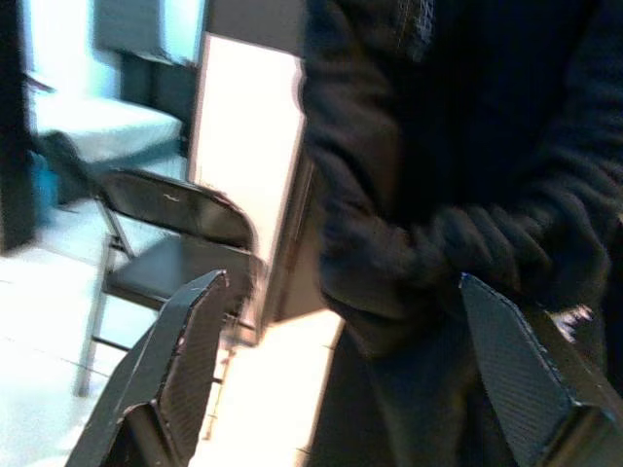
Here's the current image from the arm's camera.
How far away does the spot at (568, 377) sit from the point where this was shot? Tell me briefly. The spot at (568, 377) sits 69 millimeters from the camera.
Please report the distance between the lens and the spot at (523, 357). Answer in a sentence. The distance between the lens and the spot at (523, 357) is 78 millimeters.
What's the straight distance from the spot at (540, 356) over to the spot at (100, 413)? Answer in a sentence. The actual distance between the spot at (540, 356) and the spot at (100, 413) is close to 79 millimeters.
How far away from the viewer does the spot at (507, 293) sit? Answer in a sentence. Measured from the camera, the spot at (507, 293) is 89 millimeters away.
Please give distance of the spot at (489, 380) from the spot at (568, 377). Answer in a sentence. In the real scene, the spot at (489, 380) and the spot at (568, 377) are separated by 25 millimeters, point to point.
What's the depth of the spot at (190, 194) in this frame? Answer in a sentence. Along the camera's viewing axis, the spot at (190, 194) is 837 millimeters out.
Is it the spot at (489, 380) or the spot at (100, 413) that's closer to the camera? Answer in a sentence. Measured from the camera, the closer of the spot at (489, 380) and the spot at (100, 413) is the spot at (100, 413).
is the spot at (540, 356) closer than 100 millimeters to the camera yes
